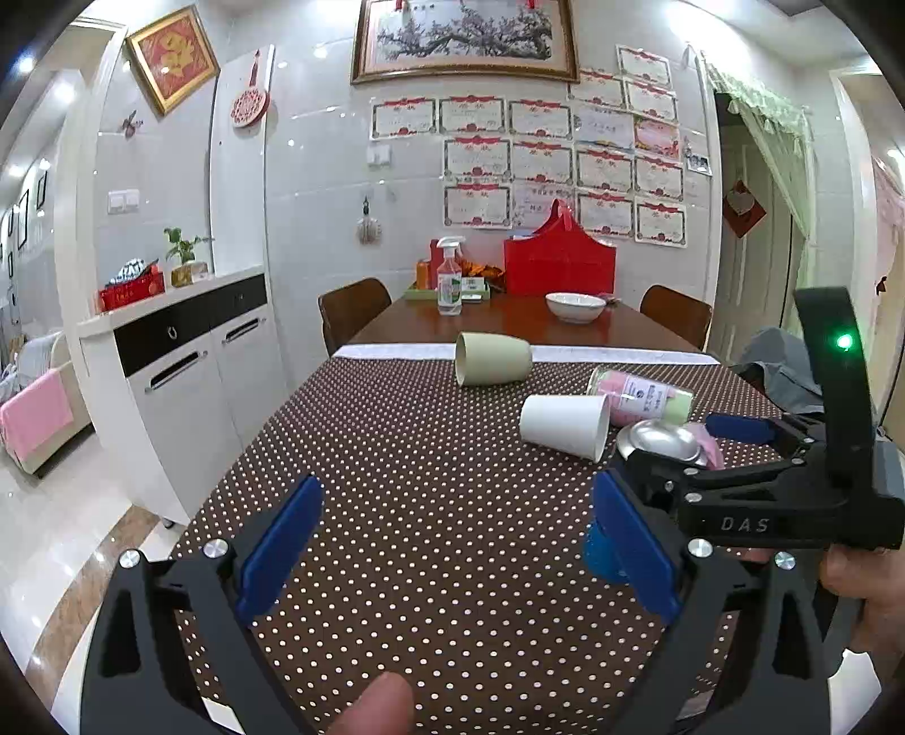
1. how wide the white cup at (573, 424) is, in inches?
approximately 2.3 inches
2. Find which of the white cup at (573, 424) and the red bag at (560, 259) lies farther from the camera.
the red bag
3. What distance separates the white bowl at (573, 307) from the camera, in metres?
approximately 0.848 metres
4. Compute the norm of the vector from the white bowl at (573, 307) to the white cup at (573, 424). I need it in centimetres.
approximately 59.3 centimetres
